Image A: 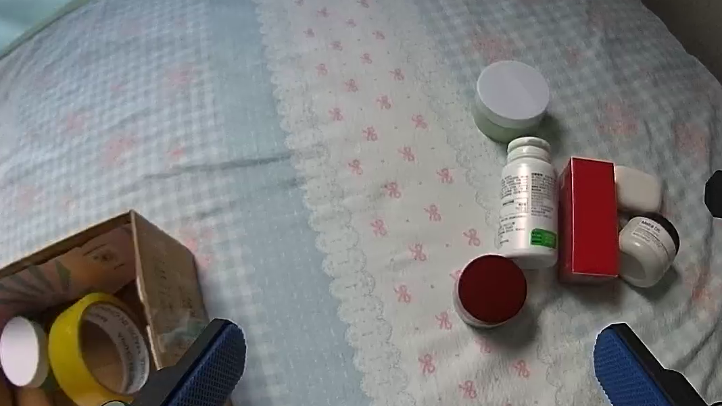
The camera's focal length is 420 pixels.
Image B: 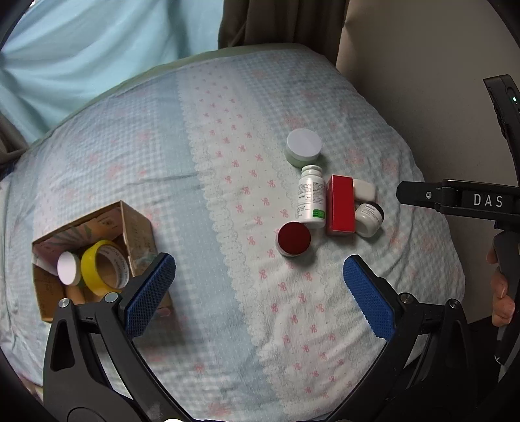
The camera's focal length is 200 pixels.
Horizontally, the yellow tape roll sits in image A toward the left.
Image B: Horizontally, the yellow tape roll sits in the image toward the left.
